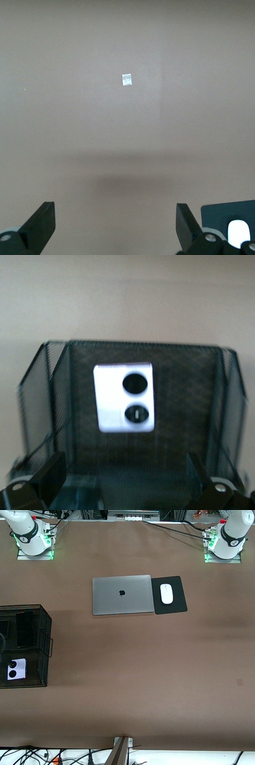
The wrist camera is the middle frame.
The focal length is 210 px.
| closer to TCP (the lilac-white phone at (x=125, y=397)/the basket at (x=230, y=403)) | the lilac-white phone |
